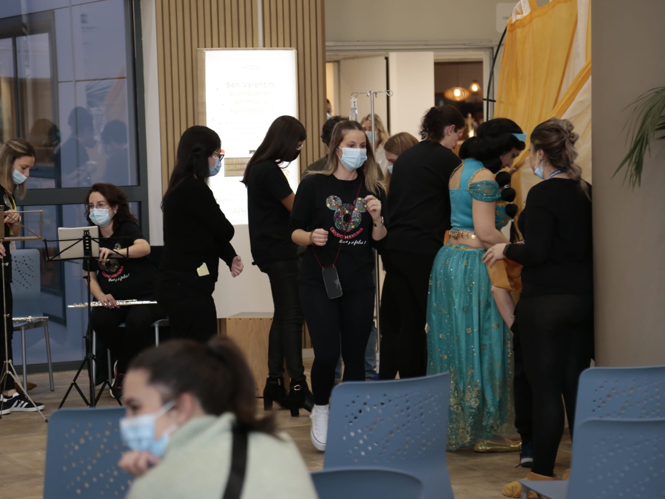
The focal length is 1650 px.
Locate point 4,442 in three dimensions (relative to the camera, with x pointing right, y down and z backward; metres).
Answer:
(-1.80, 1.06, -9.06)

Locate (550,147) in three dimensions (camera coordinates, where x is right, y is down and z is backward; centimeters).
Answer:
(84, -40, -640)

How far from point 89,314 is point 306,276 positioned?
259cm

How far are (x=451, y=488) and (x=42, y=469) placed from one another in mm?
3774

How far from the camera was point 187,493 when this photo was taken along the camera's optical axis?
253 cm

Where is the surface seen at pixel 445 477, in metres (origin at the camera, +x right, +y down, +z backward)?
(0.32, 0.64, -4.67)

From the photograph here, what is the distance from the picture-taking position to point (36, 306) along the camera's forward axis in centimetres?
1171

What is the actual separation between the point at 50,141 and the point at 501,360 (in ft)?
20.1

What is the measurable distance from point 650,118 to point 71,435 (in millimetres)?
2684

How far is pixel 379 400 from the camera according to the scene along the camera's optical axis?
4.38 m

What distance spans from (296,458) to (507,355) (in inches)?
206

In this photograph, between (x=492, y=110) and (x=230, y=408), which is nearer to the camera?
(x=230, y=408)

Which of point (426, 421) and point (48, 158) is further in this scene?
point (48, 158)

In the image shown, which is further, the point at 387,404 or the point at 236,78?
the point at 236,78

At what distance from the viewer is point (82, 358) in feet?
43.4

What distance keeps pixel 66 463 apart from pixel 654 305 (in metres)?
3.00

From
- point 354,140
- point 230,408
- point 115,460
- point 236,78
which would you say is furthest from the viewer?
point 236,78

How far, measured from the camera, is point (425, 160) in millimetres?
8213

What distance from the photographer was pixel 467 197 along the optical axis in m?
7.57

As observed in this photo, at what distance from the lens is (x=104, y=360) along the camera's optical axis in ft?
36.3

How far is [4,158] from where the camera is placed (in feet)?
33.0

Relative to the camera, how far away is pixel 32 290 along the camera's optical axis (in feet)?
38.2

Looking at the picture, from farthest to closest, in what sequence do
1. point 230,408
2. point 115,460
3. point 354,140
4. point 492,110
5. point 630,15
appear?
point 492,110
point 354,140
point 630,15
point 115,460
point 230,408
